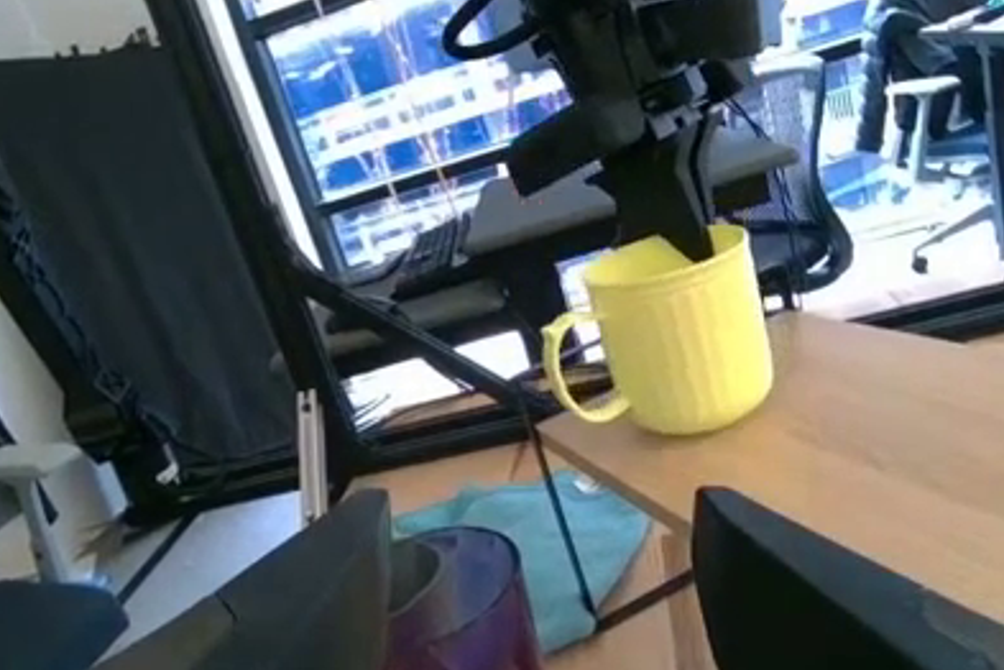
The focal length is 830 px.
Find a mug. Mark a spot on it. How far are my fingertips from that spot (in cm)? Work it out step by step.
Where the fingertips would meet: pixel (555, 521), depth ≈ 10.9 cm
Mug: pixel (678, 326), depth ≈ 40.8 cm
Ahead = object depth − fingertip depth = 40.8 − 10.9 = 29.9 cm
Right of the fingertips ≈ 9.0 cm
Down from the fingertips ≈ -4.5 cm
Straight-line distance = √(ahead² + right² + down²) = √(29.9² + 9.0² + (-4.5)²) = 31.5 cm
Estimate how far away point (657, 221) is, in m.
0.422
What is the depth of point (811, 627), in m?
0.076
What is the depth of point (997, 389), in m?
0.387
